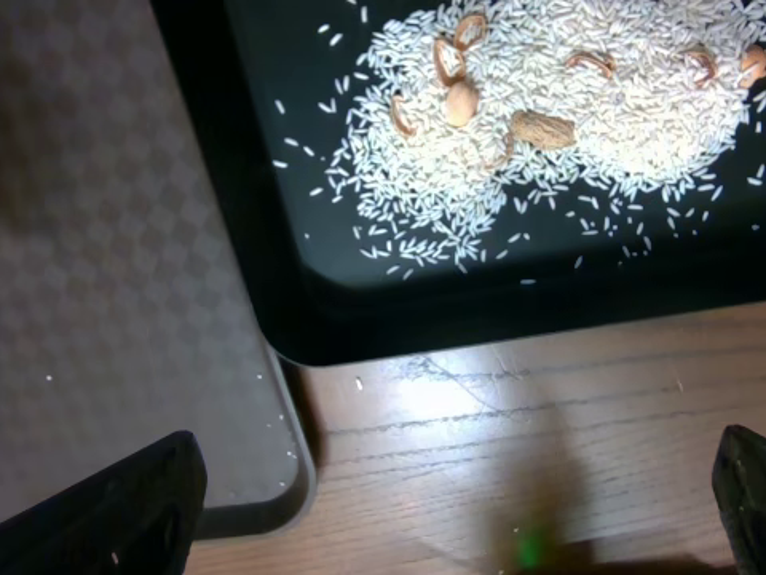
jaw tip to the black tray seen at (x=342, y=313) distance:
178 mm.
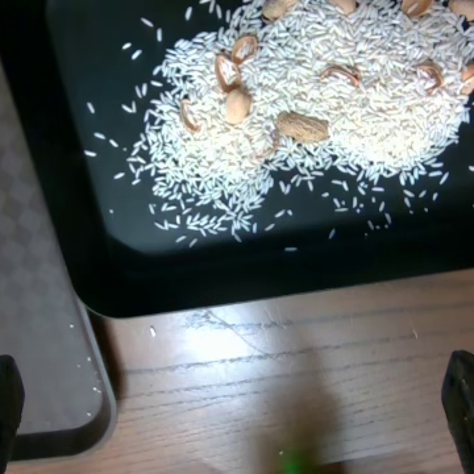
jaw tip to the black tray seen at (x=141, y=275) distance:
179 mm.
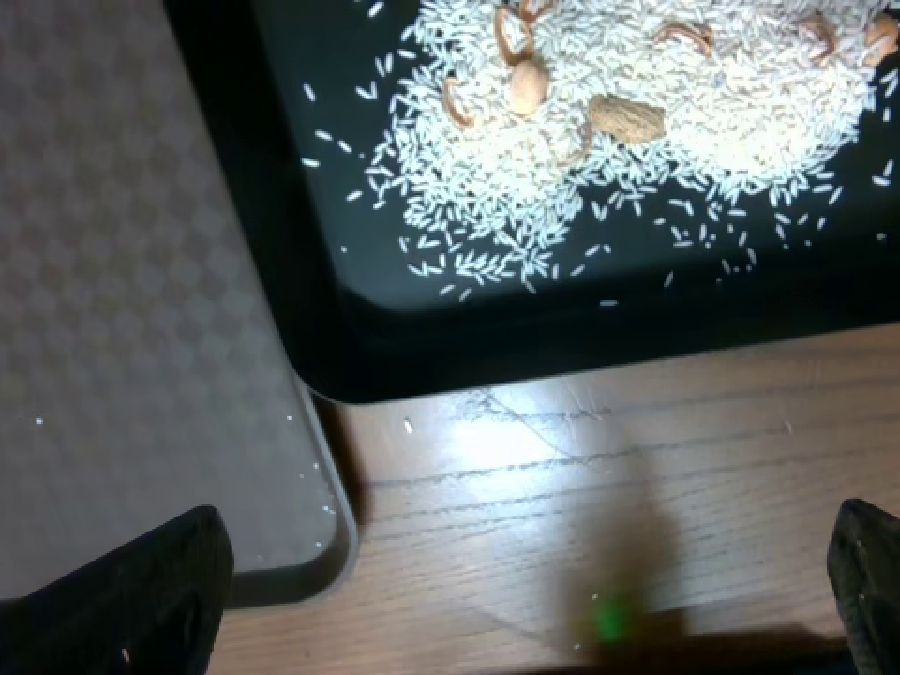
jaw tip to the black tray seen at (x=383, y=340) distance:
177 mm.
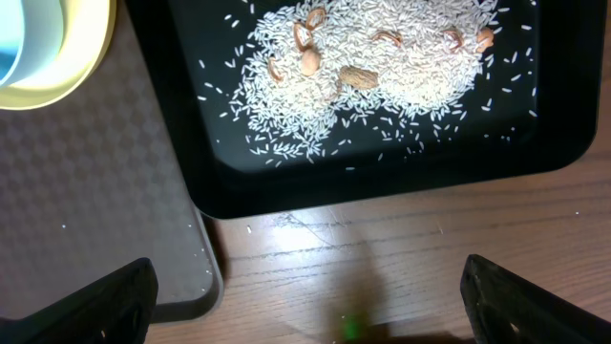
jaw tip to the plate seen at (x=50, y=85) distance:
266 mm.
